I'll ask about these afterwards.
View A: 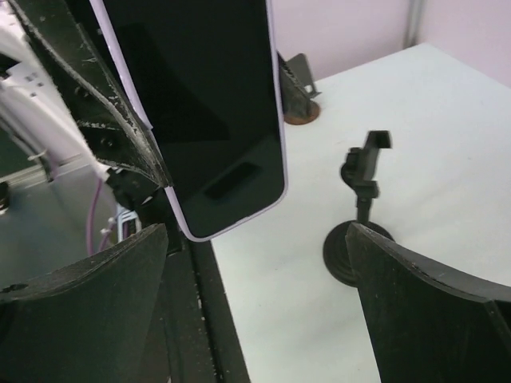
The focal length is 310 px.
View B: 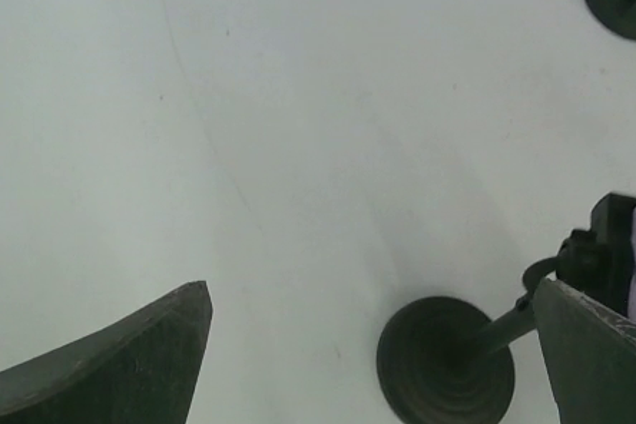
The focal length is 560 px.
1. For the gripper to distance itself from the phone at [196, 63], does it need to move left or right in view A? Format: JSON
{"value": "right"}
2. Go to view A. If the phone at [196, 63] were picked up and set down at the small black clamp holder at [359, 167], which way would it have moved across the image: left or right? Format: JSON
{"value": "right"}
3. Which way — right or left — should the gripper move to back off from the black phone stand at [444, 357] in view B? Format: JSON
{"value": "left"}
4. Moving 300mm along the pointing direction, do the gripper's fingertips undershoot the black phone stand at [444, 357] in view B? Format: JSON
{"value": false}
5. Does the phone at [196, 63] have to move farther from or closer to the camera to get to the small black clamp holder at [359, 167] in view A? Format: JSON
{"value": "farther"}
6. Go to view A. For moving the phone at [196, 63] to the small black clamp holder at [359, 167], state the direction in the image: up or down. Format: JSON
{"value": "down"}
